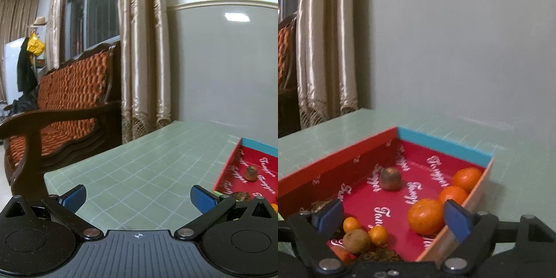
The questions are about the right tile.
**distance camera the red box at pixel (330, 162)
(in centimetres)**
26.3 centimetres

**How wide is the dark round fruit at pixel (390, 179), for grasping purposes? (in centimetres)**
3.1 centimetres

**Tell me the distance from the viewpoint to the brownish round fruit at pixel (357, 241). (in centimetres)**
18.3 centimetres

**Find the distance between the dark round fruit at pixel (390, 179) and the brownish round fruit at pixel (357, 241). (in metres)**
0.116 metres

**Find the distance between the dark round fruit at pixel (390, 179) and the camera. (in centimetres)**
28.5 centimetres

